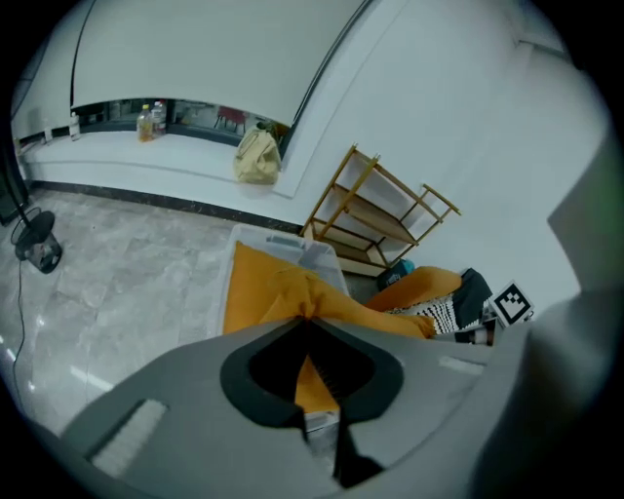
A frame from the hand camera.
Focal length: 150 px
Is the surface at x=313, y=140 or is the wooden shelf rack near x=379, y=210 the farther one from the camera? The wooden shelf rack near x=379, y=210
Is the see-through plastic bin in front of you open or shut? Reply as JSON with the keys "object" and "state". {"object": "plastic bin", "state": "open"}
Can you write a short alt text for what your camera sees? A gripper reaches toward orange fabric in a clear plastic bin, in a white-walled room with a window ledge and a tiled floor.
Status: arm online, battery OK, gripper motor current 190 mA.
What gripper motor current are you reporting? My gripper motor current is 190 mA.
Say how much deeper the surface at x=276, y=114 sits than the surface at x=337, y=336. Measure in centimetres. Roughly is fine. Around 55cm
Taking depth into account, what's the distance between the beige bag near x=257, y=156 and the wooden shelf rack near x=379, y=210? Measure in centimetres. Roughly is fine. Around 84cm
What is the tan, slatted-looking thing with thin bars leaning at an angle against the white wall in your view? A wooden shelf rack
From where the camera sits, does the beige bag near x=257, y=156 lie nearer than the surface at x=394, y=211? Yes
